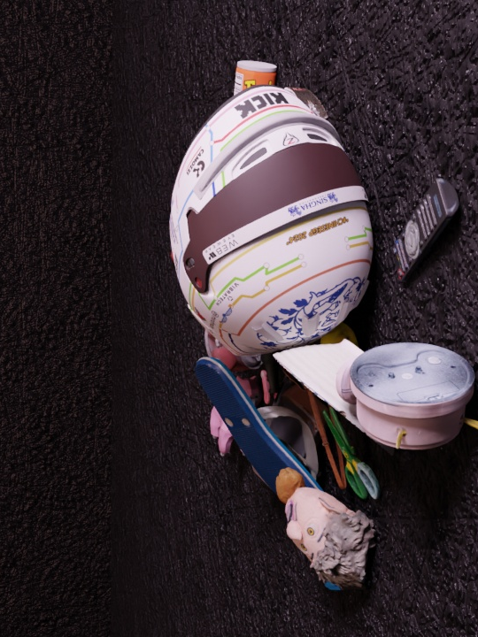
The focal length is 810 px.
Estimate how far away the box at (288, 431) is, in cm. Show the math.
Edge pixels: (258, 407), (319, 475)
True size across the view ≈ 13.7 cm
Apparent size = √((319 − 258)² + (475 − 407)²) = 91 px
Depth = focal length × true size / apparent size = 810 × 13.7 / 91 = 121.9 cm
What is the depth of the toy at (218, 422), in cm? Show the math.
Edge pixels: (251, 378), (220, 455)
True size across the view ≈ 14.7 cm
Apparent size = √((251 − 220)² + (455 − 378)²) = 83 px
Depth = focal length × true size / apparent size = 810 × 14.7 / 83 = 143.5 cm
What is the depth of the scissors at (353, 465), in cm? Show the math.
Edge pixels: (322, 412), (376, 499)
True size across the view ≈ 12.6 cm
Apparent size = √((376 − 322)² + (499 − 412)²) = 102 px
Depth = focal length × true size / apparent size = 810 × 12.6 / 102 = 100.1 cm
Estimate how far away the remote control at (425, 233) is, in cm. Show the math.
Edge pixels: (456, 190), (397, 275)
True size across the view ≈ 10.7 cm
Apparent size = √((456 − 397)² + (275 − 190)²) = 103 px
Depth = focal length × true size / apparent size = 810 × 10.7 / 103 = 84.1 cm
